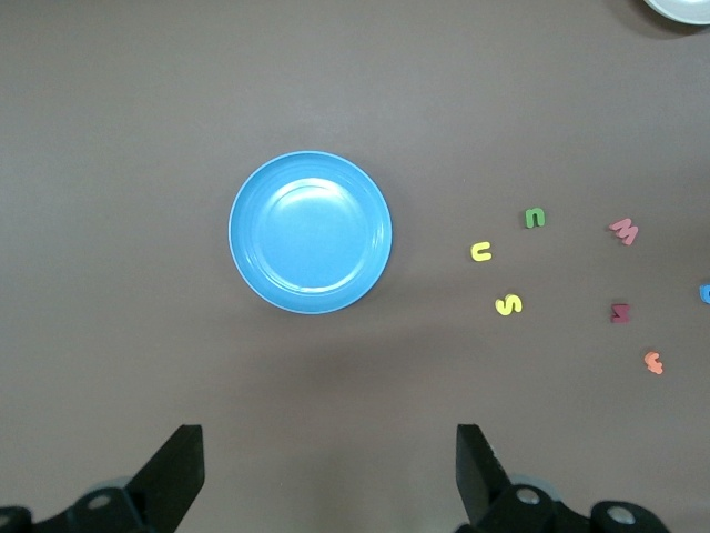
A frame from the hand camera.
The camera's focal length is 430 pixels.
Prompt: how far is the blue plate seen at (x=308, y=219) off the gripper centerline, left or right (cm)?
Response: left by 5.2 centimeters

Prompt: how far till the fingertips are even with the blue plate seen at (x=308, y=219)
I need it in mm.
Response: 381 millimeters

